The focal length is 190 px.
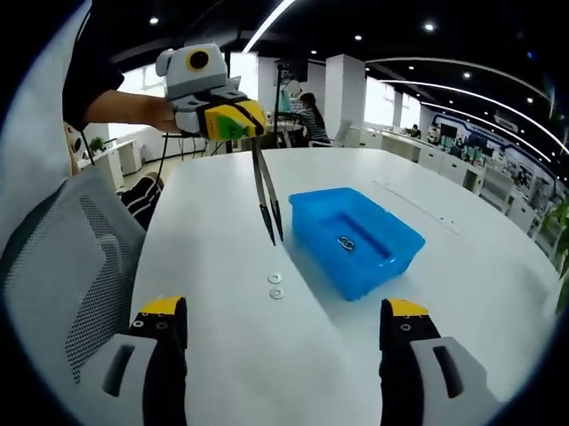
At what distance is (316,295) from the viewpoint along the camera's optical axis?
0.188 m

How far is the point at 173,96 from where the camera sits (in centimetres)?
15.1

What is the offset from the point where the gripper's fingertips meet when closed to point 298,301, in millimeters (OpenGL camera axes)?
(9, -26, -56)

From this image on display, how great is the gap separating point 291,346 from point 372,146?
3411 mm

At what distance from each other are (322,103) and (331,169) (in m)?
4.665

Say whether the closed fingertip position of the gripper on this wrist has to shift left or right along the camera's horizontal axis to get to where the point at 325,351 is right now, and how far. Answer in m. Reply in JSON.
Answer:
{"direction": "right", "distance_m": 0.031}

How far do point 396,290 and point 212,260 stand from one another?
23.4 centimetres

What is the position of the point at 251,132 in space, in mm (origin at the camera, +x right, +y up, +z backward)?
(-24, 60, -122)

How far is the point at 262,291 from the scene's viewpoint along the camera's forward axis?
0.624 ft

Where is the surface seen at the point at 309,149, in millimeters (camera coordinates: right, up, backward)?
(111, 311, -822)

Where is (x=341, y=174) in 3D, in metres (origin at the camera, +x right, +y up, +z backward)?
(0.168, 0.128, -0.535)

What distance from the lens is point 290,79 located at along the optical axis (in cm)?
158.4

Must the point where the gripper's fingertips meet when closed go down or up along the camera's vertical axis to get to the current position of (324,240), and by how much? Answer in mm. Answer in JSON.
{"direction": "up", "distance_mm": 35}

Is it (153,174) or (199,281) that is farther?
(153,174)

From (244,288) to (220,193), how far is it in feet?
0.855

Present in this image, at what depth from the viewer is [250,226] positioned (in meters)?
0.294

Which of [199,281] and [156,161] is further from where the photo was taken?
[156,161]

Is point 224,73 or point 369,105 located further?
point 369,105

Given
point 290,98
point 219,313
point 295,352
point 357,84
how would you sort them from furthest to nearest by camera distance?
point 357,84, point 290,98, point 219,313, point 295,352

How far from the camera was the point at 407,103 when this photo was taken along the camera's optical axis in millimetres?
4538

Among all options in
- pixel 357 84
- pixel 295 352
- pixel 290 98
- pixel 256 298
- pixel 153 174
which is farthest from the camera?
pixel 357 84

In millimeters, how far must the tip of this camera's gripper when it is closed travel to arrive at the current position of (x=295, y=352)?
57

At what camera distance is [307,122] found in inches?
79.65

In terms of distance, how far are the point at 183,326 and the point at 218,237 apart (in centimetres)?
19.4

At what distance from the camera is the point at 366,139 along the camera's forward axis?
297.2 centimetres

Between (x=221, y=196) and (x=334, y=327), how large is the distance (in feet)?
1.081

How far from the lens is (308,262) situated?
0.759 feet
